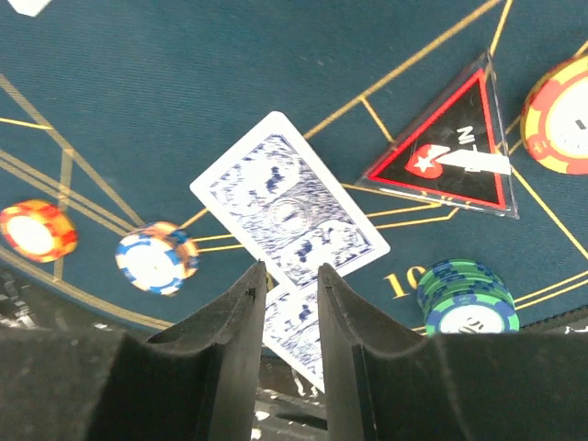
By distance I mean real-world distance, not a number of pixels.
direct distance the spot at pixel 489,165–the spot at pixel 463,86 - 0.03 m
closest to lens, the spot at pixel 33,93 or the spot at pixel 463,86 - The spot at pixel 463,86
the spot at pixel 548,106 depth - 0.12 m
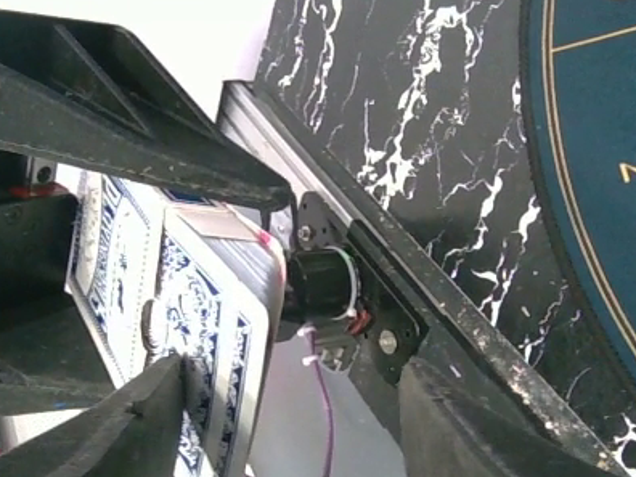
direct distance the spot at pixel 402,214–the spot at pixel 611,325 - 0.19 m
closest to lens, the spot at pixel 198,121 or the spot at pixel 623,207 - The spot at pixel 198,121
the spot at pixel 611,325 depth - 0.35 m
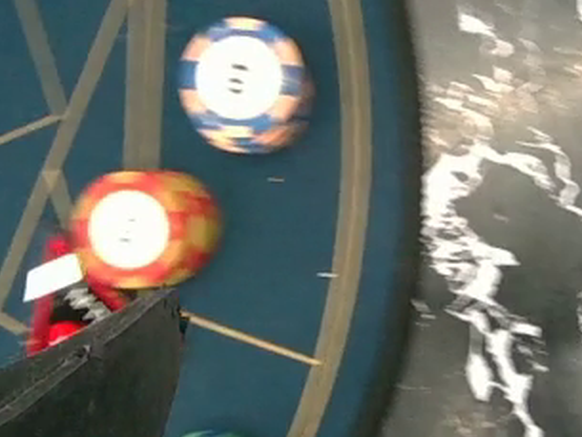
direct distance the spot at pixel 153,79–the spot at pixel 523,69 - 0.13 m
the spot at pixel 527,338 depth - 0.25 m
